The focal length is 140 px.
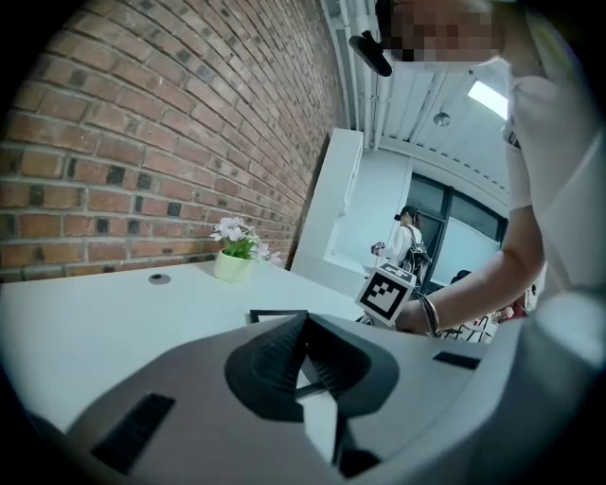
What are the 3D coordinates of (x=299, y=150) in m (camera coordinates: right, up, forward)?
(-0.019, 0.615, 0.836)

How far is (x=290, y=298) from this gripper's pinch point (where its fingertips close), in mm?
344

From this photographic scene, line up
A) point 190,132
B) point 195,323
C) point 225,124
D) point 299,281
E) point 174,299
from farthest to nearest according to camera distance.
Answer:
point 299,281
point 225,124
point 190,132
point 174,299
point 195,323

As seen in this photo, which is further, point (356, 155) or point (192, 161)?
point (356, 155)

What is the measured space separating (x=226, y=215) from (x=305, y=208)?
2.752ft

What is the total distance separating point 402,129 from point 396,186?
0.96m

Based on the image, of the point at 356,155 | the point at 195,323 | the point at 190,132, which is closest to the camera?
the point at 195,323

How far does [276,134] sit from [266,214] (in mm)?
421

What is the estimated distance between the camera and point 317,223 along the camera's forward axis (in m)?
1.14

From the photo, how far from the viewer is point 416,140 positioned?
66.64 inches

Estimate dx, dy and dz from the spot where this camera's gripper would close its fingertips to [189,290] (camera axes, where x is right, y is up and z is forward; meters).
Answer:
(-0.286, -0.061, 0.181)

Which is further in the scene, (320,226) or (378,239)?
(378,239)

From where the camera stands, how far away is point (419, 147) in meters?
1.77

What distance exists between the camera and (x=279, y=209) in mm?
884

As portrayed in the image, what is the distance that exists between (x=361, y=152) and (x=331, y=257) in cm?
109.5

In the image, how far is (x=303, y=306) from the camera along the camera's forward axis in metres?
0.41

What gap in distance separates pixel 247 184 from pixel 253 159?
0.359 feet

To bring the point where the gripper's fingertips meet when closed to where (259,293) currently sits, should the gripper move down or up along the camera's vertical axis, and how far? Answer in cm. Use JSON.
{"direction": "down", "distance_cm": 9.3}

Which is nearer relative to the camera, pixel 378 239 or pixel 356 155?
pixel 356 155

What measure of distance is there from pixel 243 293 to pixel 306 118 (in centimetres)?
104.3

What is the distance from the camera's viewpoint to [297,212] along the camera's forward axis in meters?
1.14

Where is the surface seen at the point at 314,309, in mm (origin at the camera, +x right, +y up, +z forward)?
(37, -198, 411)

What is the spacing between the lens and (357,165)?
1214 mm

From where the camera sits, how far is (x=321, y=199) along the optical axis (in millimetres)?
1128

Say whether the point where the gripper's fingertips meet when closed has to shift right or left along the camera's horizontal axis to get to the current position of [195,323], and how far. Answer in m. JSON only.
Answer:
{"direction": "left", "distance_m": 0.209}

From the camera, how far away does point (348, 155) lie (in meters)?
1.05

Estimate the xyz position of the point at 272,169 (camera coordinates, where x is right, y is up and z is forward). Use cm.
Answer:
(-15.6, 38.5, 67.5)
